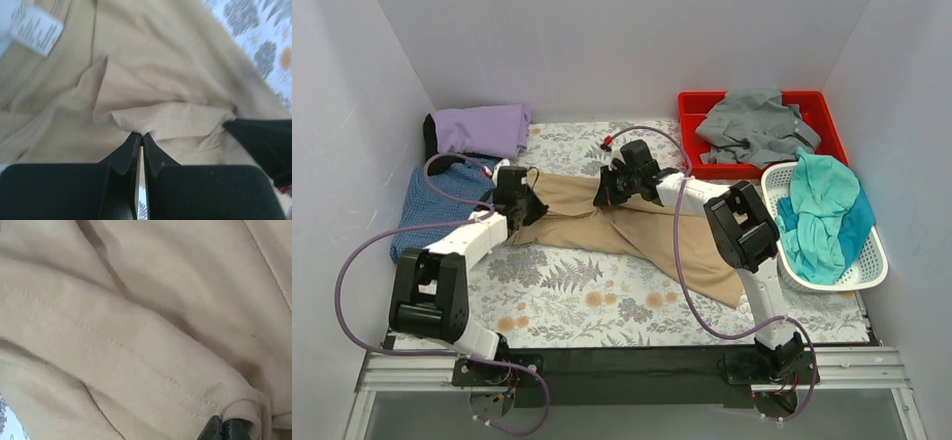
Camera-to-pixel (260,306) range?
15.9 cm
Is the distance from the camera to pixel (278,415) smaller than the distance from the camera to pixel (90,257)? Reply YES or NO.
YES
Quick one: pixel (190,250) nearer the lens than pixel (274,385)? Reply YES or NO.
NO
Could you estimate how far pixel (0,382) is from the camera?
24.4 cm
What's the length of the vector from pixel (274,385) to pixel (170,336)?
4.4 cm
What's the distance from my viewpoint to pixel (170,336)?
17.1 cm
